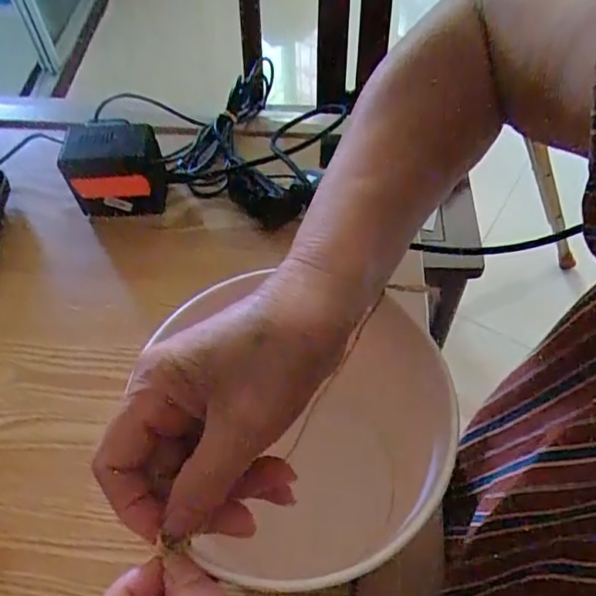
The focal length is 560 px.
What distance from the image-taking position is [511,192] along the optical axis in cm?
142.4

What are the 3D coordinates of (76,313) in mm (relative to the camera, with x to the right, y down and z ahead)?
(-188, 13, 474)

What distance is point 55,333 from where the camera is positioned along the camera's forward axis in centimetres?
46.3

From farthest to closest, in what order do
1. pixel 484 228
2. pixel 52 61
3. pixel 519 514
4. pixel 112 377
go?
1. pixel 52 61
2. pixel 484 228
3. pixel 112 377
4. pixel 519 514

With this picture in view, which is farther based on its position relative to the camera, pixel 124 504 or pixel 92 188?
pixel 92 188

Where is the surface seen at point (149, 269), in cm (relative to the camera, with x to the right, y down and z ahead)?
(-13.4, -2.6, 50.2)

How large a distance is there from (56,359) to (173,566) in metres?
0.273

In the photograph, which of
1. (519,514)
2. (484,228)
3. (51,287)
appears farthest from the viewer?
(484,228)

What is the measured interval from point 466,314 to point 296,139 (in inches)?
33.91

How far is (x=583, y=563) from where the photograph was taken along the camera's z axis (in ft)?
0.878

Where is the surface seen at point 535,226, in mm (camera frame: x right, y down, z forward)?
(659, -198, 1551)

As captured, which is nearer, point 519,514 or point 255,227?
point 519,514

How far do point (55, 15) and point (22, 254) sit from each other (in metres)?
1.951

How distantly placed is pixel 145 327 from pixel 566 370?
1.031 ft

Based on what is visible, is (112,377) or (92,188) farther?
(92,188)

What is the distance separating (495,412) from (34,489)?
32.0 centimetres

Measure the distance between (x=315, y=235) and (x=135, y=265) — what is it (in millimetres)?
293

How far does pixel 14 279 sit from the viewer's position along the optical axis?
495 mm

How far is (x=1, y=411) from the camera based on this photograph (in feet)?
1.383

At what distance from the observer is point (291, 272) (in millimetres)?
248

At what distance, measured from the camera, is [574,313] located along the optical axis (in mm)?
296

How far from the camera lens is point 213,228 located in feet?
1.713

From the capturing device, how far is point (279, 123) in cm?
61.7
